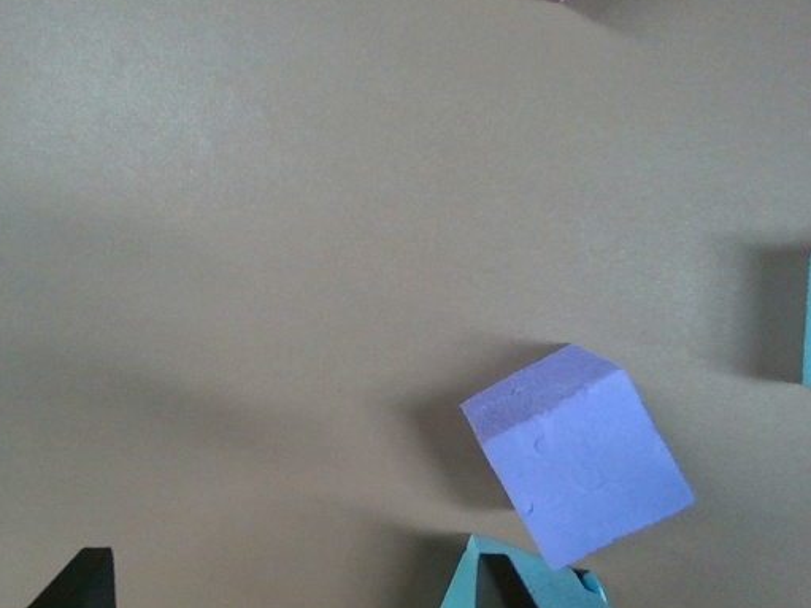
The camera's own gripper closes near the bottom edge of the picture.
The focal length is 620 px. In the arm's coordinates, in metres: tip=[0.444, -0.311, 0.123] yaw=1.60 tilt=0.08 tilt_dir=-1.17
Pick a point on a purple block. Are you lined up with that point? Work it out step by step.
Purple block: at (575, 448)
Going straight down, the gripper lands at: (335, 448)
Gap right in the picture ≈ 0.094 m
Gap up in the picture ≈ 0.017 m
Picture right, in the arm's axes = (cos(yaw), sin(yaw)) = (cos(1.60), sin(1.60)) = (-0.029, 1.000)
Picture up, in the arm's axes = (-sin(yaw), cos(yaw)) = (-1.000, -0.029)
Move = gap right × picture right + gap up × picture up = 0.094 × (-0.029, 1.000) + 0.017 × (-1.000, -0.029) = (-0.020, 0.094) m
New position = tip + move = (0.444, -0.311) + (-0.020, 0.094) = (0.424, -0.217) m
Length of the move = √((-0.020)² + 0.094²) = 0.096 m
Lined up (within 0.02 m)? 0.096 ≥ 0.02, so no
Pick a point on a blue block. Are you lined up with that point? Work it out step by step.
Blue block: at (568, 597)
Going straight down, the gripper lands at: (335, 448)
Gap right in the picture ≈ 0.101 m
Gap up in the picture ≈ -0.057 m
Picture right, in the arm's axes = (cos(yaw), sin(yaw)) = (cos(1.60), sin(1.60)) = (-0.029, 1.000)
Picture up, in the arm's axes = (-sin(yaw), cos(yaw)) = (-1.000, -0.029)
Move = gap right × picture right + gap up × picture up = 0.101 × (-0.029, 1.000) + (-0.057) × (-1.000, -0.029) = (0.054, 0.103) m
New position = tip + move = (0.444, -0.311) + (0.054, 0.103) = (0.498, -0.208) m
Length of the move = √(0.054² + 0.103²) = 0.116 m
Lined up (within 0.02 m)? 0.116 ≥ 0.02, so no
